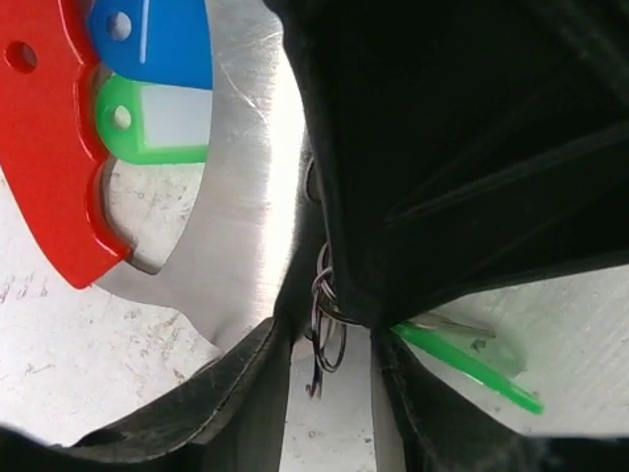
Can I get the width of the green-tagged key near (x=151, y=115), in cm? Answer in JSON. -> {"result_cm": 1.9}
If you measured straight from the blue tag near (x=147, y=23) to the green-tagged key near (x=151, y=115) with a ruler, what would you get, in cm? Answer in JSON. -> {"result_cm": 2.1}
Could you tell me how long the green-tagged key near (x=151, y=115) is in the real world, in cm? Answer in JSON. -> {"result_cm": 2.8}
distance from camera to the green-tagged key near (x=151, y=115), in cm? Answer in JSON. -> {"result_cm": 13.6}
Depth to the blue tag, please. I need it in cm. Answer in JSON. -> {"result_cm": 12.4}
